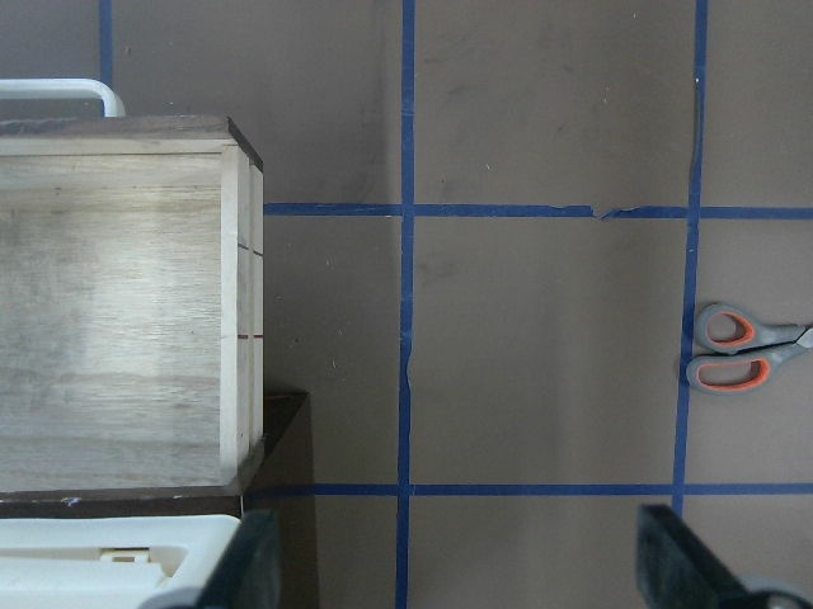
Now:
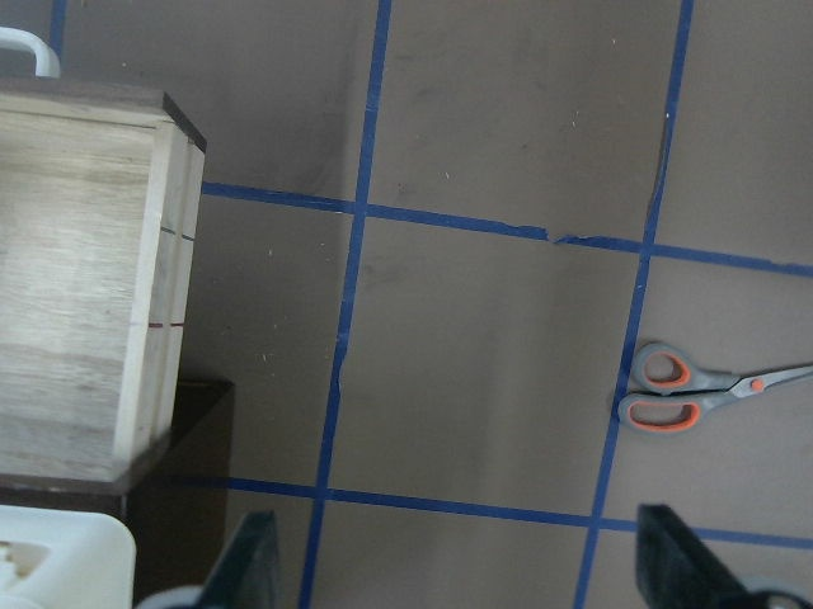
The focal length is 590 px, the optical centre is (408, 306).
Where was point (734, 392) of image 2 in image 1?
[801, 343]
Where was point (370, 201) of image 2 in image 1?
[416, 201]
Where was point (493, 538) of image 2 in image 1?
[577, 517]
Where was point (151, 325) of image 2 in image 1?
[239, 336]
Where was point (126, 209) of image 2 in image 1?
[197, 234]
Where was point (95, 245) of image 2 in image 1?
[174, 271]
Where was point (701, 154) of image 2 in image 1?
[736, 112]
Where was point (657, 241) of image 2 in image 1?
[703, 204]
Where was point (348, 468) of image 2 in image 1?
[427, 463]
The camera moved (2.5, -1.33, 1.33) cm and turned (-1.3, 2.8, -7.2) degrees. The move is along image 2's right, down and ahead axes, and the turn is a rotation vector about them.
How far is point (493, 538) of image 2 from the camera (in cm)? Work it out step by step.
In image 1: (577, 517)
Lens distortion: small
With the camera's turn undone = (577, 517) rotated by (1.3, -2.8, 7.2) degrees = (519, 517)
Disparity in x = 519 - 493 = 26 px
Pixels from centre = 519 - 408 = 111 px
Depth = (focal length * move right - pixels from centre * move ahead) / disparity = (590 * 2.5 - 111 * 1.33) / 26 = (1475 - 147.63) / 26 = 1327.37 / 26 = 51.1 cm
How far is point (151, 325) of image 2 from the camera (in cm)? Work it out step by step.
In image 1: (239, 336)
Lens distortion: small
With the camera's turn undone = (239, 336) rotated by (1.3, -2.8, 7.2) degrees = (206, 299)
Disparity in x = 206 - 151 = 55 px
Pixels from centre = 206 - 408 = -202 px
Depth = (focal length * move right - pixels from centre * move ahead) / disparity = (590 * 2.5 - (-202) * 1.33) / 55 = (1475 - (-268.66)) / 55 = 1743.66 / 55 = 31.7 cm
